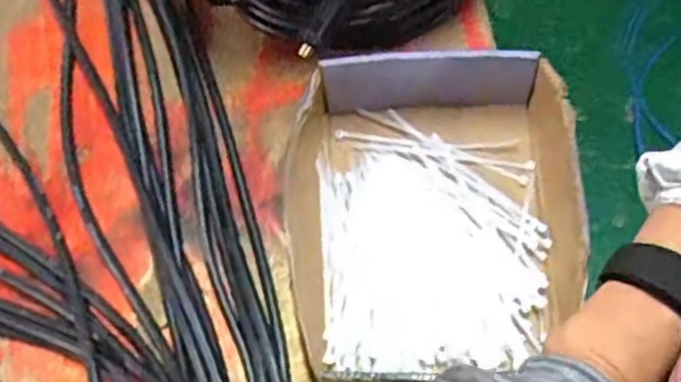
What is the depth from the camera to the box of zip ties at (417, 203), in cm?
52.2
